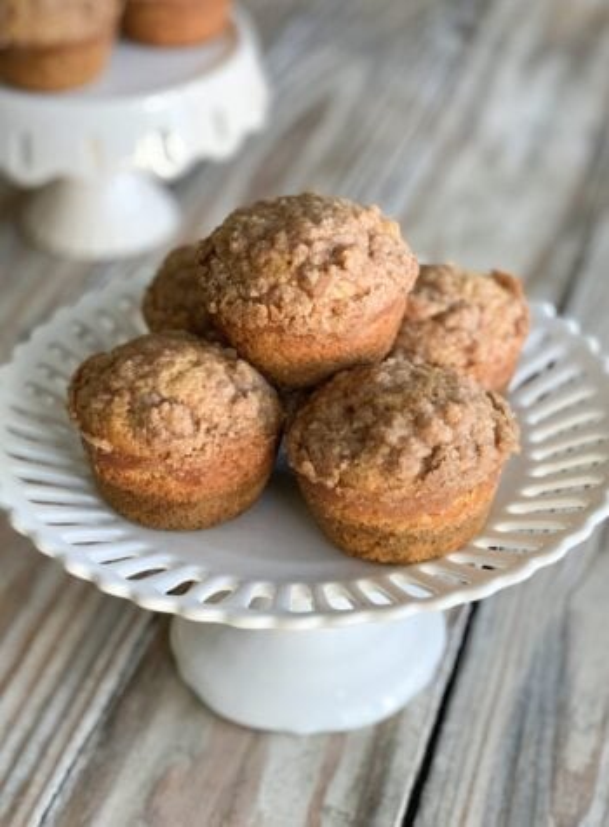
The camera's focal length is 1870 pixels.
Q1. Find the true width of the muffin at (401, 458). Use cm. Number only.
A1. 7.3

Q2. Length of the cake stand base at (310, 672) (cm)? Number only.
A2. 9.1

